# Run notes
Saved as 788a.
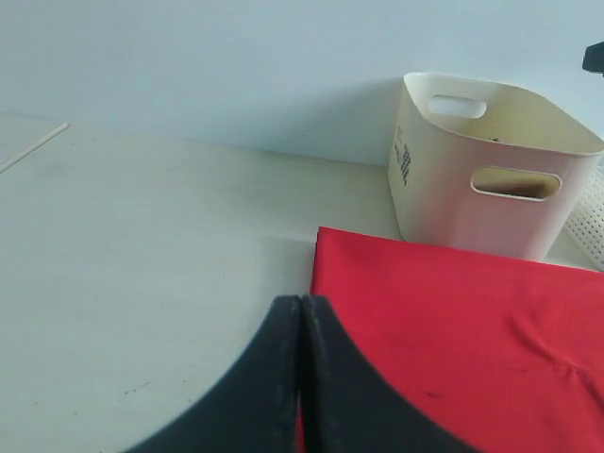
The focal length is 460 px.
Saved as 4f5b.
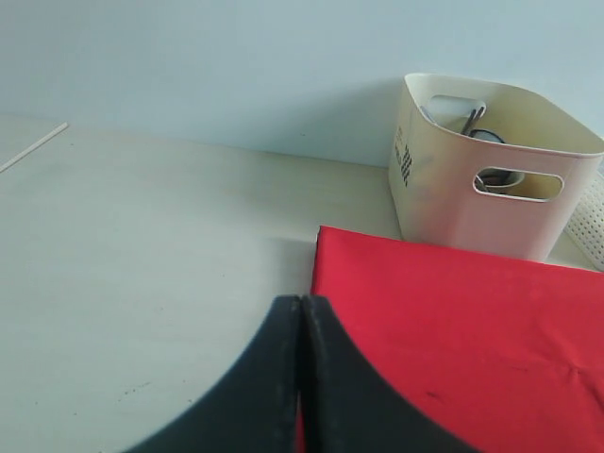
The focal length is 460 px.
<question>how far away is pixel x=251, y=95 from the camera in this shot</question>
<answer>63.8 centimeters</answer>
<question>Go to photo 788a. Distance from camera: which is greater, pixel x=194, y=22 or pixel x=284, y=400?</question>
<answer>pixel x=194, y=22</answer>
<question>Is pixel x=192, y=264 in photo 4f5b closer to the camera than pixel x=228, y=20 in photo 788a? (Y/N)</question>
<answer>Y</answer>
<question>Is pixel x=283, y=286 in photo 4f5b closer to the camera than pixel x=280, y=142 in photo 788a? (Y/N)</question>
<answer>Y</answer>
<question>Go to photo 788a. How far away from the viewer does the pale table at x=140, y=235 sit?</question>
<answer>47.2 centimeters</answer>
